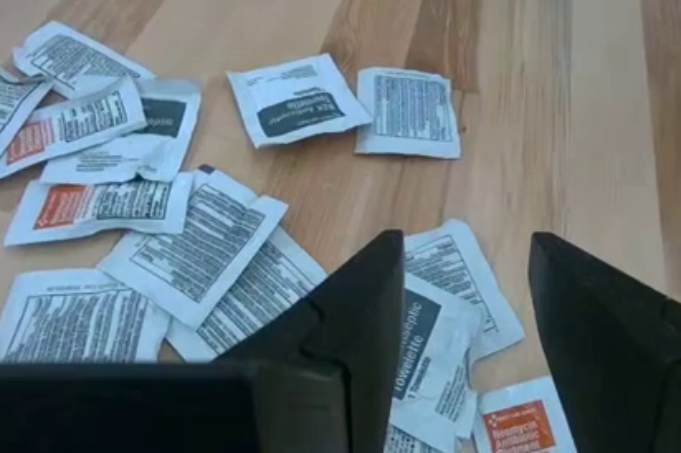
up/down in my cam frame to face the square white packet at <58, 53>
Up

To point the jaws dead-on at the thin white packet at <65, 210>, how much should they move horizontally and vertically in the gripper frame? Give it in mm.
144 mm left, 32 mm down

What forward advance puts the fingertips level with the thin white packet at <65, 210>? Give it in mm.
85 mm

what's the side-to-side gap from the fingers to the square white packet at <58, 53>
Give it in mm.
177 mm left

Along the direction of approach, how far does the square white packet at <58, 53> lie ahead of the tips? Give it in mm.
151 mm

